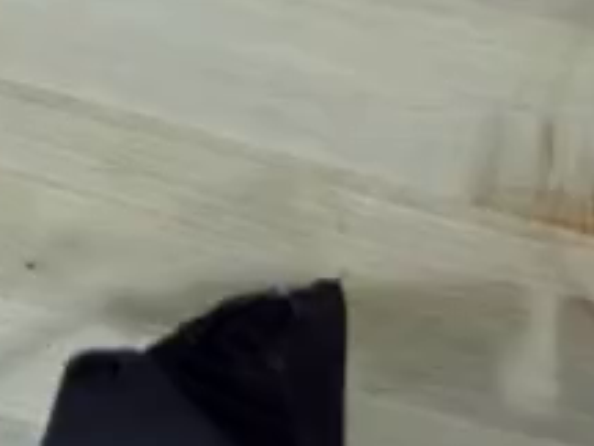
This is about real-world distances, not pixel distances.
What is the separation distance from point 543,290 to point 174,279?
6.32 inches

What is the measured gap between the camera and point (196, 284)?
434 millimetres

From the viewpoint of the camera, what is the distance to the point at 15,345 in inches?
16.95

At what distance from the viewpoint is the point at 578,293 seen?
0.434m

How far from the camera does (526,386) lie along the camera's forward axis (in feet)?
1.405

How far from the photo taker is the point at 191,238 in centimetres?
43.7

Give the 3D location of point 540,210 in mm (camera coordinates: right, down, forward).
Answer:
(108, -5, 439)

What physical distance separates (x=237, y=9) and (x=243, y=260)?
0.112 metres

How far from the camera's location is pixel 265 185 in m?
0.440

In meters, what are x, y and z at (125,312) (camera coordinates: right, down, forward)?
(-0.073, 0.038, 0.432)

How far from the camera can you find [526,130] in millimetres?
443

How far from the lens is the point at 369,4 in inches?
17.74

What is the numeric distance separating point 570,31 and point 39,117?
9.42 inches

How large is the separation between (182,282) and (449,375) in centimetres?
12.2

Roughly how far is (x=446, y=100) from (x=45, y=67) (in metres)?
0.178

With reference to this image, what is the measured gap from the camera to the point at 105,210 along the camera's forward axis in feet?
1.438

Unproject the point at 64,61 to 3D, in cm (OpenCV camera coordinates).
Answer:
(-10.2, -7.1, 44.7)
